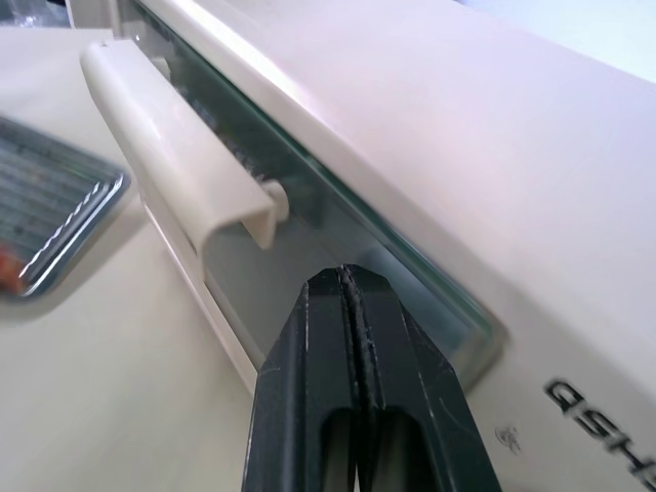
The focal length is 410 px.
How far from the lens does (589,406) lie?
0.073 metres

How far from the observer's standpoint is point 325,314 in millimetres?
71

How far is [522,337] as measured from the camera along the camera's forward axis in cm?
7.7

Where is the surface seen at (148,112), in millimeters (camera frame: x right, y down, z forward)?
(-59, -45, 134)

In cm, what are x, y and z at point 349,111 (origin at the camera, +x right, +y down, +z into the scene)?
(0.7, -3.6, 10.9)

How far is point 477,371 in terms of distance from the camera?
3.44 inches

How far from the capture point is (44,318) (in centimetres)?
27.1

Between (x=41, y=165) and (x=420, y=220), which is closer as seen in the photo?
(x=420, y=220)

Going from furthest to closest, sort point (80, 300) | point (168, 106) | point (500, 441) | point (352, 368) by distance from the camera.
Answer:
point (80, 300)
point (168, 106)
point (500, 441)
point (352, 368)

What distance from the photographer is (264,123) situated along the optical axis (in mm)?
121

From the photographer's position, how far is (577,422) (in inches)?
2.98

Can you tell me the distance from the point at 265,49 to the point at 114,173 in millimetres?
262

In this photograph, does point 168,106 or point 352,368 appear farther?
point 168,106

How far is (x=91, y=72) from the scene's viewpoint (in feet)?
0.524

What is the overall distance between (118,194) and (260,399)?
323 mm

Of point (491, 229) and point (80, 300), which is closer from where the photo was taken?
point (491, 229)

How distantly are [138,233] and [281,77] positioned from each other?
0.832 ft

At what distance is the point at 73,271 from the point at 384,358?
0.999 ft

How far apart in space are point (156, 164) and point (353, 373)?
0.315 feet

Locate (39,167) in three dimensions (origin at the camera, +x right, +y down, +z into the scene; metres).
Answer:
(-0.238, -0.066, 0.334)

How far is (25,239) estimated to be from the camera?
28.1cm

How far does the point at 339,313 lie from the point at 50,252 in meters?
0.286

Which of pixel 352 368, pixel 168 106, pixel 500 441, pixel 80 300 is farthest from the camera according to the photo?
pixel 80 300
